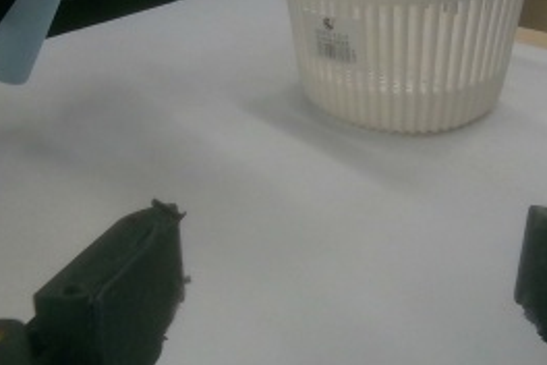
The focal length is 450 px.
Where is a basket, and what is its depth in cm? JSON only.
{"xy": [405, 34], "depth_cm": 25.1}
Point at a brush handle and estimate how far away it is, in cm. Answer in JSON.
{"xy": [17, 38], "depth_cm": 28.4}
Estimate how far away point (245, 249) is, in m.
0.225
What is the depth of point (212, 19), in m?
0.501
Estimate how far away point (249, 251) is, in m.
0.224
